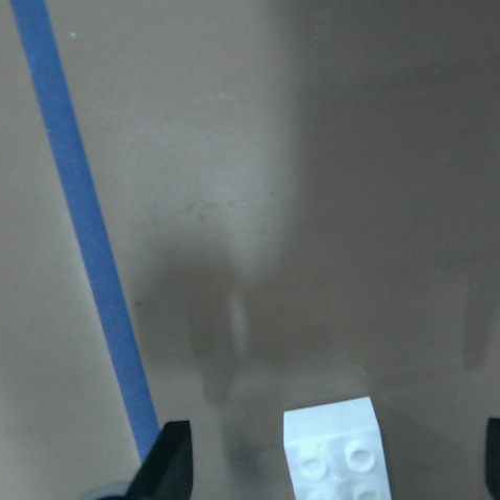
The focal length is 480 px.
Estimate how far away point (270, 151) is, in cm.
15.5
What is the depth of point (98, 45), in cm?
14.6
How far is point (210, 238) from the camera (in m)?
0.161
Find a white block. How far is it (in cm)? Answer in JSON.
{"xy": [334, 452], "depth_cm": 16.0}
